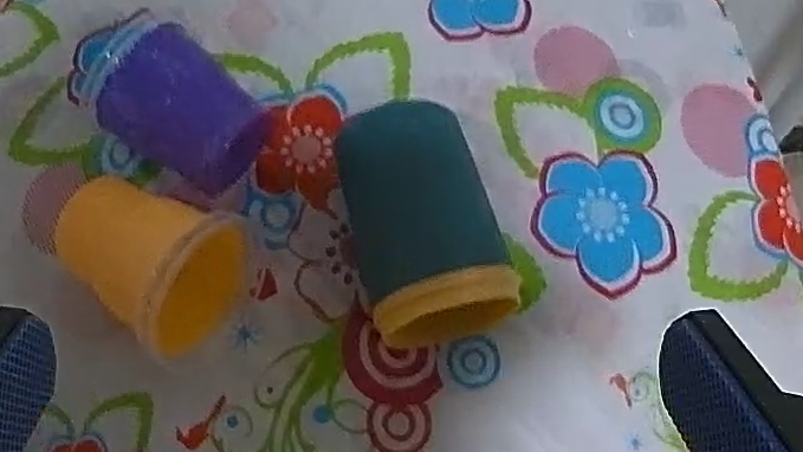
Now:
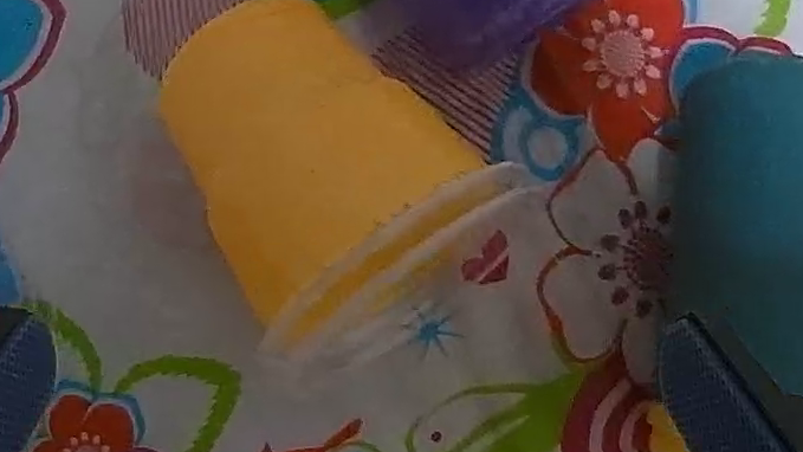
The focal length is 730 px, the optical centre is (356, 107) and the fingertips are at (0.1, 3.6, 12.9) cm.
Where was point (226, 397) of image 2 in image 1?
[147, 410]
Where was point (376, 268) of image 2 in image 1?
[203, 307]
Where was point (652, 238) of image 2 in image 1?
[351, 240]
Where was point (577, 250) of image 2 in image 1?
[311, 261]
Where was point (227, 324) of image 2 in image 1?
[135, 369]
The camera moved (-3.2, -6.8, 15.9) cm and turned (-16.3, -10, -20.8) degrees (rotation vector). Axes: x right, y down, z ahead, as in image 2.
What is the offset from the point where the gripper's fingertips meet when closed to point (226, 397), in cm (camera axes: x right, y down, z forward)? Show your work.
Same point in image 1: (147, 410)
Lens distortion: large, but it has little effect on this depth
Corrected for the turn = (147, 410) rotated by (16.3, 10, 20.8) degrees = (237, 122)
Parallax in y = 122 − 397 = -275 px
Pixels from centre = 122 − 107 = 15 px
Depth = (focal length × move down − pixels from centre × move ahead) ÷ parallax = (730 × (-6.8) − 15 × 15.9) ÷ (-275) = (-4964 − 238.5) ÷ (-275) = -5202.5 ÷ (-275) = 18.9 cm
Right of the camera ≈ -3.6 cm
Down from the camera ≈ 8.0 cm
Offset = (right, down, depth) − fingertips = (-3.6, 8.0, 18.9) − (0.1, 3.6, 12.9) = (-3.7, 4.4, 6.0) cm
Would the fingertips close on that exact spot? no
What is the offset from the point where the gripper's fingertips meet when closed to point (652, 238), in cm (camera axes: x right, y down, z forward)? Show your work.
Same point in image 1: (351, 240)
Lens distortion: large, but it has little effect on this depth
Corrected for the turn = (351, 240) rotated by (16.3, 10, 20.8) degrees = (467, 48)
Parallax in y = 48 − 238 = -190 px
Pixels from centre = 48 − 107 = -59 px
Depth = (focal length × move down − pixels from centre × move ahead) ÷ parallax = (730 × (-6.8) − (-59) × 15.9) ÷ (-190) = (-4964 − (-938.1)) ÷ (-190) = -4025.9 ÷ (-190) = 21.2 cm
Right of the camera ≈ 9.2 cm
Down from the camera ≈ 4.1 cm
Offset = (right, down, depth) − fingertips = (9.2, 4.1, 21.2) − (0.1, 3.6, 12.9) = (9.1, 0.5, 8.3) cm
Would the fingertips close on that exact spot? no
